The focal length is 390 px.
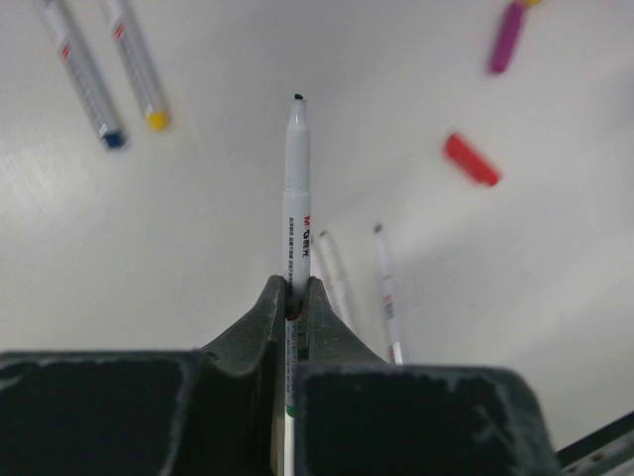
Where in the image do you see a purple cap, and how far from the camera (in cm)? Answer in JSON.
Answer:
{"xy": [508, 37], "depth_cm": 23.5}

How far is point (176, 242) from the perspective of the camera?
0.737ft

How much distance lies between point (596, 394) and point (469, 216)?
0.546 ft

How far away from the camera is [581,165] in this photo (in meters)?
0.259

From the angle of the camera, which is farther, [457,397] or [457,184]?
[457,184]

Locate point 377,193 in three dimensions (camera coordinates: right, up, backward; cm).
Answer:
(3.8, 2.9, -24.0)

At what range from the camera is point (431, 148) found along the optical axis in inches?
9.53

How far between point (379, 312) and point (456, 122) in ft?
0.424

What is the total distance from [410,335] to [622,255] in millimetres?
164

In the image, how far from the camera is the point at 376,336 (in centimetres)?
24.8

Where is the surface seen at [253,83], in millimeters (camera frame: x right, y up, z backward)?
(-36, 90, -223)

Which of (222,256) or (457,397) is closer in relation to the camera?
(457,397)

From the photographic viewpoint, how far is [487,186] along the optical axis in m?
0.250

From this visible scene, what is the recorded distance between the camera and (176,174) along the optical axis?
8.71 inches

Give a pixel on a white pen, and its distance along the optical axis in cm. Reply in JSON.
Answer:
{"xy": [297, 187], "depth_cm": 13.0}

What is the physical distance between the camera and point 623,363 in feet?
0.915

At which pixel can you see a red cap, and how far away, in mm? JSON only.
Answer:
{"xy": [471, 159], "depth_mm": 239}

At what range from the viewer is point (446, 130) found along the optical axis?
242 mm

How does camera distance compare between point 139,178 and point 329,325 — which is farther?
point 139,178

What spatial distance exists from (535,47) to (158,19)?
230 millimetres
